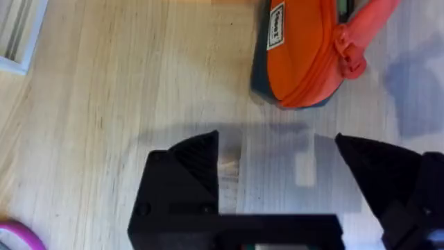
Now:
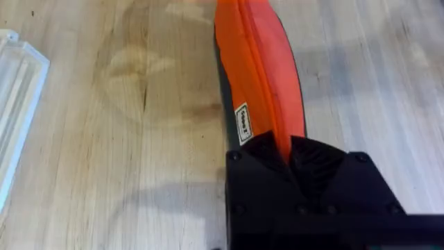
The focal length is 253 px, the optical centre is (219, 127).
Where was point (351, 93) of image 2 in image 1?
out of view
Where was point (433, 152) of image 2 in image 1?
out of view
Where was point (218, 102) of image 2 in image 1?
out of view
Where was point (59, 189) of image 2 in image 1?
[81, 59]
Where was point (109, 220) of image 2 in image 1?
[129, 95]
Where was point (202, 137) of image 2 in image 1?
[231, 24]
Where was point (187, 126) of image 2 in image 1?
[216, 11]
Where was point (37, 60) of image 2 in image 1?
out of view
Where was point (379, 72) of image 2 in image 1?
out of view
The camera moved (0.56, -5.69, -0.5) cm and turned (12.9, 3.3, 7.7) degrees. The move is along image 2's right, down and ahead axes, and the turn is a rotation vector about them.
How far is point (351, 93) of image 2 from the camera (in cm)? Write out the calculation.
In image 1: out of view, so can't triangulate
Depth by eye: about 30.6 cm
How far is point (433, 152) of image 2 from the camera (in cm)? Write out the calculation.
In image 1: out of view, so can't triangulate
Depth by eye: about 28.3 cm
